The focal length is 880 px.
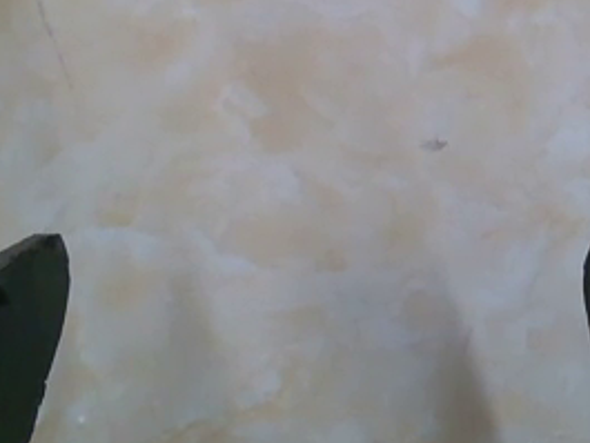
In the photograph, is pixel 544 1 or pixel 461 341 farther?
pixel 544 1

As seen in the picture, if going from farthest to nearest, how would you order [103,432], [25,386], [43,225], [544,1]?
[544,1] > [43,225] > [103,432] > [25,386]

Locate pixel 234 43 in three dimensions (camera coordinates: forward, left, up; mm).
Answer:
(255, 17, 52)

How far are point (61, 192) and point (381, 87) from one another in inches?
3.62

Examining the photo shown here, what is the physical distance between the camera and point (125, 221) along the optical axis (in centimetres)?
23.0

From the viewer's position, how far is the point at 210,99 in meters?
0.246

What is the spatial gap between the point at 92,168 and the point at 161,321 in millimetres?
49

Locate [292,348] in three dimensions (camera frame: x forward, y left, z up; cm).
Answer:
(21.2, 0.0, -3.0)

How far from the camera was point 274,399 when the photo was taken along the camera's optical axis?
0.678 ft

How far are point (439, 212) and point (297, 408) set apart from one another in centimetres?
6.2

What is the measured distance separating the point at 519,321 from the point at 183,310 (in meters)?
0.082

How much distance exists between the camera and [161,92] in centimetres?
24.8

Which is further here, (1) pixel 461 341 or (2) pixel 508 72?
(2) pixel 508 72

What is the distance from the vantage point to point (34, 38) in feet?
0.848

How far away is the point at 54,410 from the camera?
208 mm

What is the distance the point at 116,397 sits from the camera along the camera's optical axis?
209 mm

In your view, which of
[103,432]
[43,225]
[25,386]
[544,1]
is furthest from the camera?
[544,1]

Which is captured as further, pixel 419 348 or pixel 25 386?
pixel 419 348

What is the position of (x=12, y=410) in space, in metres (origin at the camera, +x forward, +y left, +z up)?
(0.133, 0.041, -0.028)

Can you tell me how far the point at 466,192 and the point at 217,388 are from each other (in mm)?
81

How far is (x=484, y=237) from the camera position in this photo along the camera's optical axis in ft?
0.731

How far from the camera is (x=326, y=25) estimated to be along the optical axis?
257mm

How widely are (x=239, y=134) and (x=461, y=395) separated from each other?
9.1 cm
